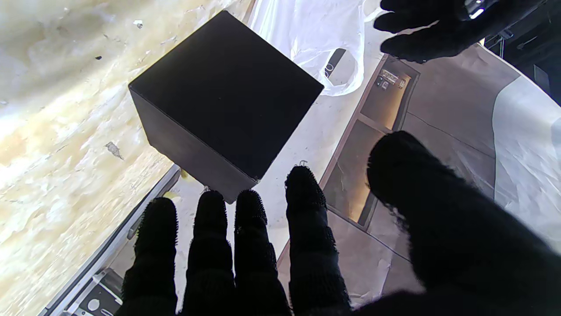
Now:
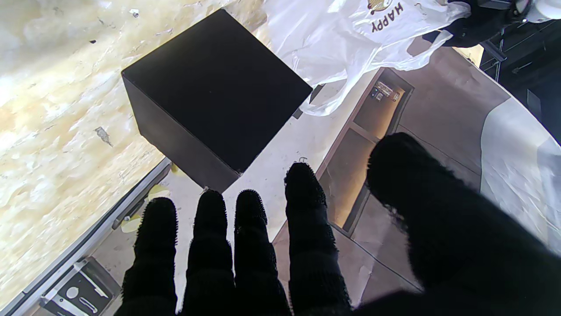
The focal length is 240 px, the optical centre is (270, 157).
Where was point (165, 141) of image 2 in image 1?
[175, 150]
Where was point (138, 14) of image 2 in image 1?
[142, 25]
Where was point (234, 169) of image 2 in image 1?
[251, 177]
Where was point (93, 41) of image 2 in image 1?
[98, 57]
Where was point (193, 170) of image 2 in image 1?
[206, 178]
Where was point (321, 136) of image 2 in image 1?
[328, 130]
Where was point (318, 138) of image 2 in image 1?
[326, 132]
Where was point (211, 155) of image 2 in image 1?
[226, 163]
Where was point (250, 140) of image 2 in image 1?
[265, 145]
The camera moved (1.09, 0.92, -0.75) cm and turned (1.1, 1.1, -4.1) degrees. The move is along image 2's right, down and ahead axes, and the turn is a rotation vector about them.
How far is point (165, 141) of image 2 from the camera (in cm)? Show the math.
In image 1: (175, 150)
Lens distortion: small
Without the rotation = (175, 150) rotated by (-1.1, -1.1, 4.1) degrees = (170, 148)
Disparity in y = 148 - 141 = 7 px, too small to triangulate
Depth by eye: about 29.2 cm
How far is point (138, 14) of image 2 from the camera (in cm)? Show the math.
In image 1: (142, 25)
Lens distortion: small
Without the rotation = (142, 25) rotated by (-1.1, -1.1, 4.1) degrees = (147, 21)
Disparity in x = 147 - 138 = 9 px, too small to triangulate
Depth by eye: about 19.0 cm
